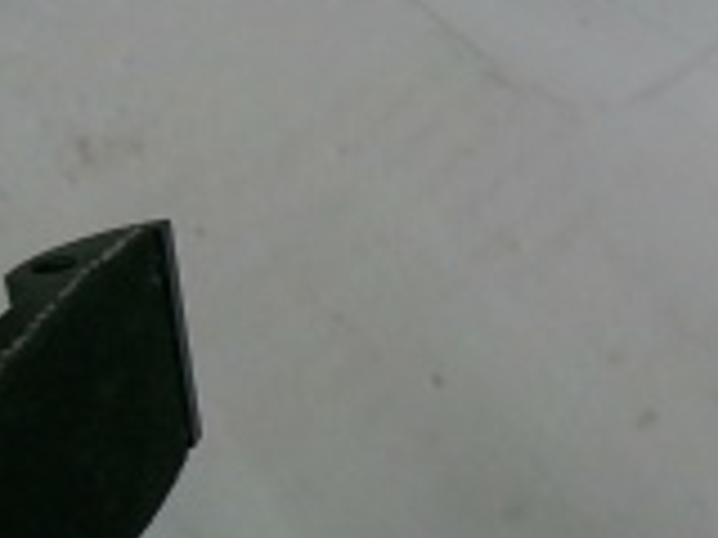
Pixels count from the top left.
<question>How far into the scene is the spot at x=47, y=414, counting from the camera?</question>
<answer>3 inches</answer>
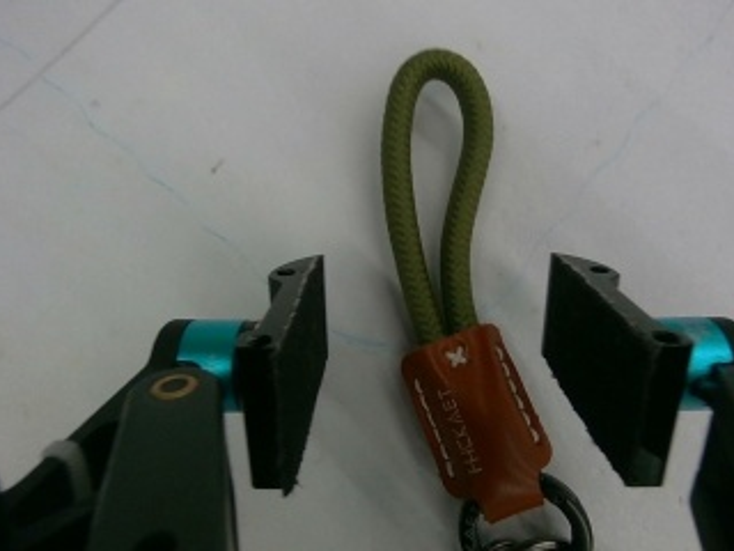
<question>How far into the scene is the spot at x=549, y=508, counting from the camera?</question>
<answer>4 inches</answer>
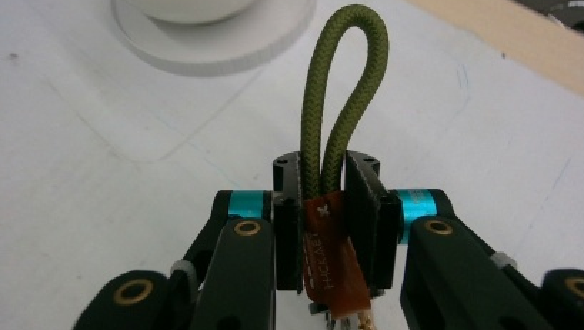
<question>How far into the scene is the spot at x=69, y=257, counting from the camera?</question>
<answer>7 inches</answer>
